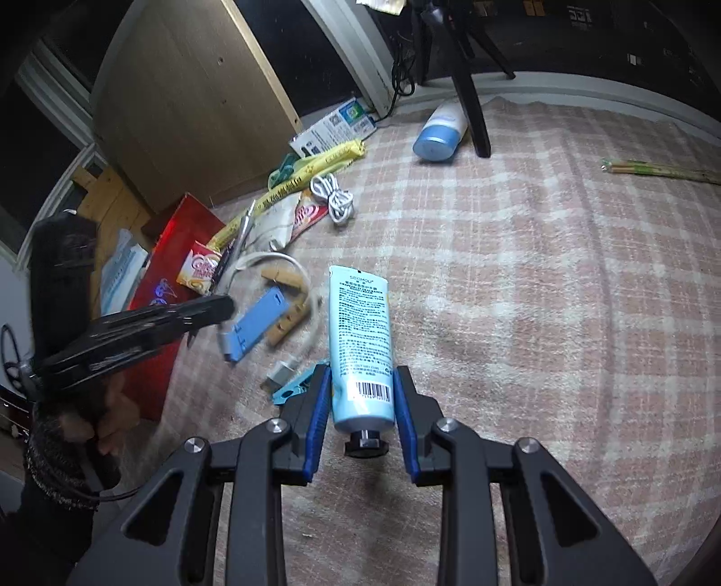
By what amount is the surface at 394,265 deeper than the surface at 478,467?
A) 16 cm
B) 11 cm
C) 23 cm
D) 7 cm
A
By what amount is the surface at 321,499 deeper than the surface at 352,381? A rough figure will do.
5 cm
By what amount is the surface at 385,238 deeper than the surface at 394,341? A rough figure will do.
4 cm
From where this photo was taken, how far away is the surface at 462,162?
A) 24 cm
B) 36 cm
A
